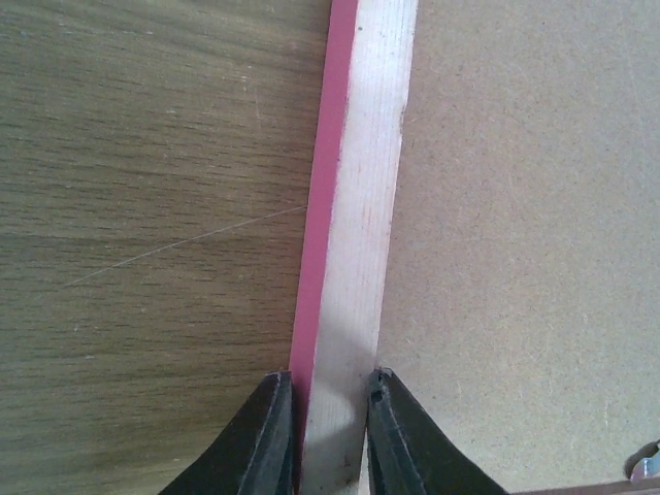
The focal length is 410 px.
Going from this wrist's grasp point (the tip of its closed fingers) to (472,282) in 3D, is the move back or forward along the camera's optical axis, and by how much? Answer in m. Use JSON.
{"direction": "forward", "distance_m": 0.023}

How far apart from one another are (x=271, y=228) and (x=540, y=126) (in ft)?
0.292

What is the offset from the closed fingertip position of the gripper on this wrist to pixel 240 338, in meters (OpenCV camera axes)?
(-0.022, -0.013, 0.003)

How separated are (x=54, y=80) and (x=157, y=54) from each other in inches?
0.85

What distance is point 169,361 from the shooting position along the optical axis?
9.3cm

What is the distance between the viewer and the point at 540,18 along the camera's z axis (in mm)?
121

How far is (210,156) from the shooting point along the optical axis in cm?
9.4

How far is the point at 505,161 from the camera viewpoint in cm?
12.0

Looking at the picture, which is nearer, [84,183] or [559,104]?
[84,183]

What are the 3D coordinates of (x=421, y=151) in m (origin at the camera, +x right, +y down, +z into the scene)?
(0.025, -0.027, 0.110)

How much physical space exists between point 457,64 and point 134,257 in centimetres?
9.8

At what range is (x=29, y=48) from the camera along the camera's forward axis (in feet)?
0.266

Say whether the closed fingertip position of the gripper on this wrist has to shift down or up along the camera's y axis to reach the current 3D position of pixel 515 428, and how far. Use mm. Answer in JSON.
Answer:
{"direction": "down", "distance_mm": 21}

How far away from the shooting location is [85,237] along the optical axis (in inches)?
3.40

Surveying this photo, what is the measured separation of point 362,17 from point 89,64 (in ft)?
0.193

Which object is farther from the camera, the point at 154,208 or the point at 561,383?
the point at 561,383

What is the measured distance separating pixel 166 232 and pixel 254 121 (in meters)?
0.033

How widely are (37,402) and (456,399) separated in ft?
0.345

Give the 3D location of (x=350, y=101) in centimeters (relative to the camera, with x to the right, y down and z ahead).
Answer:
(0.5, -3.2, 8.5)

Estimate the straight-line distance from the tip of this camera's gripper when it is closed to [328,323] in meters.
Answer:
0.022

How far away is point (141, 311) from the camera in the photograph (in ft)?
0.298

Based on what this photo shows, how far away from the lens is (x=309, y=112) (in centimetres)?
10.1

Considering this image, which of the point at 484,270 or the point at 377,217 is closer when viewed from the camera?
the point at 377,217

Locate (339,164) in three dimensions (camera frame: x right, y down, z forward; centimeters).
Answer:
(0.2, -1.8, 8.5)

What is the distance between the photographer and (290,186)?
100 mm
